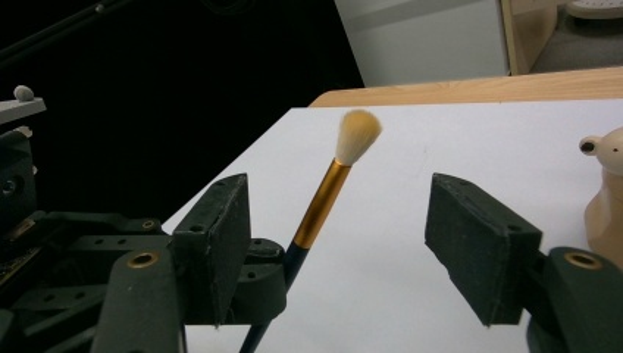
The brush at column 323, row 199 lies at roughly 11.1 cm from the camera.
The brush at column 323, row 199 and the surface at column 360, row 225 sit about 22.5 cm from each other.
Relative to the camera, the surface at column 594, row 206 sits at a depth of 20.1 cm.
